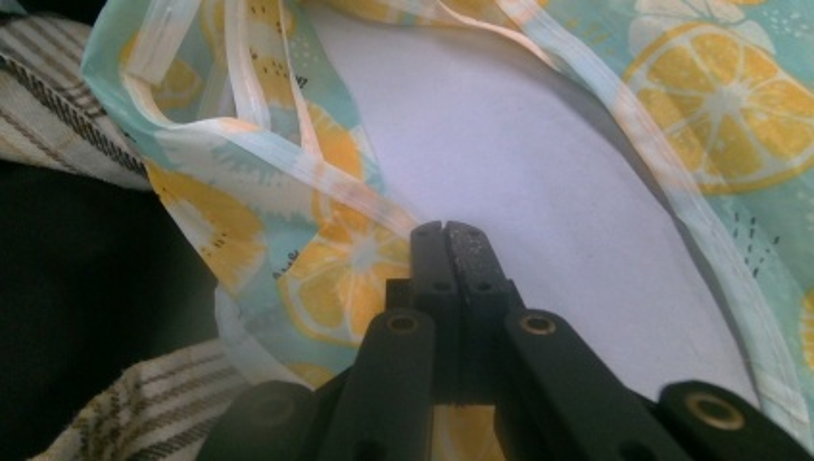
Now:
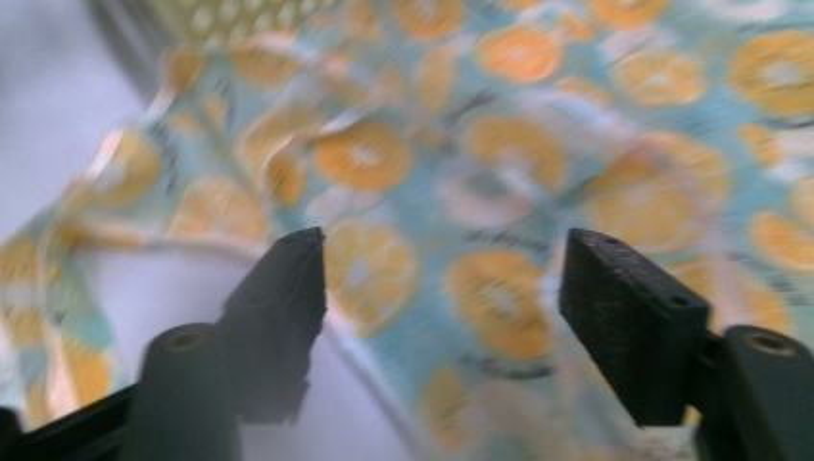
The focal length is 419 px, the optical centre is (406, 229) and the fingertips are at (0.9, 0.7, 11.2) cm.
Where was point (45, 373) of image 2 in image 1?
[299, 138]
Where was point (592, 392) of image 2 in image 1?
out of view
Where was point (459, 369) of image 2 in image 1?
out of view
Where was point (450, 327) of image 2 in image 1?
out of view
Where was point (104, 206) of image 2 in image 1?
out of view
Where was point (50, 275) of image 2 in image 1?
[288, 26]
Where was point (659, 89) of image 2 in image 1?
out of view
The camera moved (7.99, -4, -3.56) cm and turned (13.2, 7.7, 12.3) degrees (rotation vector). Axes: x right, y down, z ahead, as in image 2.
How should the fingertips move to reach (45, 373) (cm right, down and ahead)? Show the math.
In image 1: (299, 138)
Lens distortion: small
Without the rotation = (299, 138) rotated by (-13.2, -7.7, -12.3) degrees = (232, 265)
Parallax in x = 232 - 45 = 187 px
Pixels from centre = 232 - 406 = -174 px
Depth = (focal length * move right - pixels from centre * move ahead) / parallax = (419 * 7.99 - (-174) * (-3.56)) / 187 = (3347.81 - 619.44) / 187 = 2728.37 / 187 = 14.6 cm
Right of the camera = (x - centre x) * depth / focal length = (45 - 406) * 14.6 / 419 = -12.6 cm
Down from the camera = (y - centre y) * depth / focal length = (373 - 229) * 14.6 / 419 = 5.0 cm
Offset = (right, down, depth) - fingertips = (-12.6, 5.0, 14.6) - (0.9, 0.7, 11.2) = (-13.5, 4.3, 3.4) cm
Between the fingers? no
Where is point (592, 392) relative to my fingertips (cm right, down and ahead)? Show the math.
In image 1: out of view, so can't triangulate
Estimated depth ≈ 14.6 cm
Right of the camera = (x - centre x) * depth / focal length = (592 - 406) * 14.6 / 419 = 6.5 cm
Down from the camera = (y - centre y) * depth / focal length = (392 - 229) * 14.6 / 419 = 5.7 cm
Offset = (right, down, depth) - fingertips = (6.5, 5.7, 14.6) - (0.9, 0.7, 11.2) = (5.6, 5.0, 3.4) cm
Between the fingers? no
